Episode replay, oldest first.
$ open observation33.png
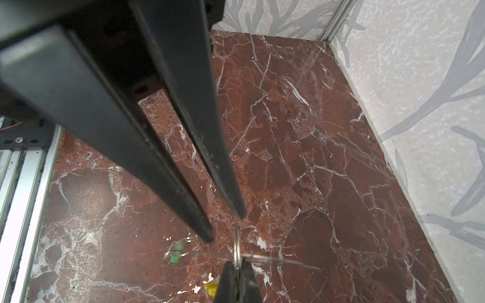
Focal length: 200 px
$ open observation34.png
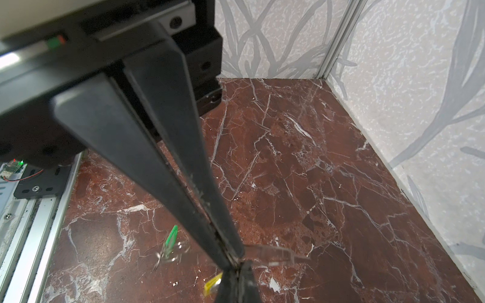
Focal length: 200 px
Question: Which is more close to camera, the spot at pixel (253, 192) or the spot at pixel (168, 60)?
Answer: the spot at pixel (168, 60)

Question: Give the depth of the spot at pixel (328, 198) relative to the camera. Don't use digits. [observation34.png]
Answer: four hundred fifty-three millimetres

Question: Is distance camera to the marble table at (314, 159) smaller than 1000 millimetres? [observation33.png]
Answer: yes

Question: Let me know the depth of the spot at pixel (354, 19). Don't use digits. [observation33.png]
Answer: six hundred fifty-two millimetres

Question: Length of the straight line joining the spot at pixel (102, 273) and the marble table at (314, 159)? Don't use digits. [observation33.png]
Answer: four hundred thirty-five millimetres

